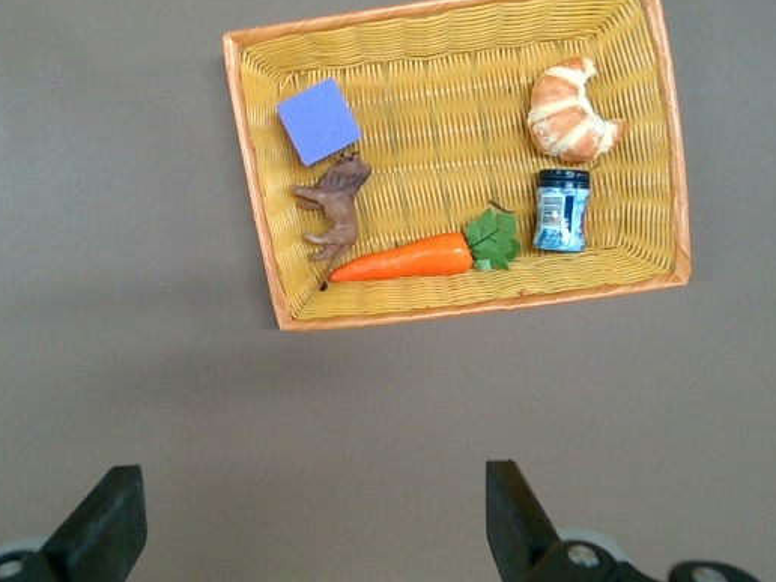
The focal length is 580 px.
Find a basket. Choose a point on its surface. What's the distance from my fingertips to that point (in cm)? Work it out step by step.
Where the fingertips would meet: pixel (317, 471), depth ≈ 16.4 cm
Basket: pixel (436, 75), depth ≈ 58.0 cm
Forward = object depth − fingertip depth = 58.0 − 16.4 = 41.6 cm
Right of the fingertips ≈ 9.2 cm
Down from the fingertips ≈ -24.3 cm
Distance = √(forward² + right² + down²) = √(41.6² + 9.2² + (-24.3)²) = 49.0 cm
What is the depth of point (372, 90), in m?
0.58
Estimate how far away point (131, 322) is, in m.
0.62
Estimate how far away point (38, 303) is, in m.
0.63
